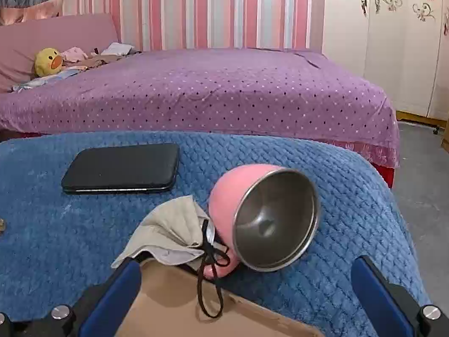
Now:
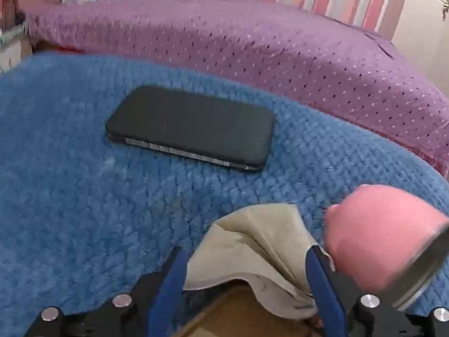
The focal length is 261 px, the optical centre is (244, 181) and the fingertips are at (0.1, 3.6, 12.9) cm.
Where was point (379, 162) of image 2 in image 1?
[272, 157]
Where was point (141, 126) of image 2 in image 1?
[84, 178]
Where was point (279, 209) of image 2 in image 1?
[177, 202]
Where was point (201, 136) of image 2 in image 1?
[125, 175]
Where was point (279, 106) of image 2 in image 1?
[186, 139]
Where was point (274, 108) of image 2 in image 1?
[182, 142]
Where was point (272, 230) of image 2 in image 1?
[170, 216]
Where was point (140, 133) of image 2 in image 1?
[83, 183]
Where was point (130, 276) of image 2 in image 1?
[83, 272]
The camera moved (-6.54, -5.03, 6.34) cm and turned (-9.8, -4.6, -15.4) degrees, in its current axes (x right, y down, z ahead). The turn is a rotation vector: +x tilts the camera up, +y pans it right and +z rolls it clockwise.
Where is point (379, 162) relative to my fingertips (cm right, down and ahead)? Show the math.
In image 1: (272, 157)
Lens distortion: too large to triangulate
Depth ≈ 24.7 cm
Right of the camera ≈ 14.1 cm
Down from the camera ≈ -2.0 cm
Offset = (right, down, depth) − fingertips = (14.1, -2.0, 24.7) − (0.1, 3.6, 12.9) = (14.0, -5.6, 11.8) cm
Between the fingers? no
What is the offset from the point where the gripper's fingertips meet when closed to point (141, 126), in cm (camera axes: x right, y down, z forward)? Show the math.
In image 1: (84, 178)
Lens distortion: too large to triangulate
Depth ≈ 21.9 cm
Right of the camera ≈ -9.3 cm
Down from the camera ≈ -5.0 cm
Offset = (right, down, depth) − fingertips = (-9.3, -5.0, 21.9) − (0.1, 3.6, 12.9) = (-9.4, -8.6, 9.0) cm
Between the fingers? no
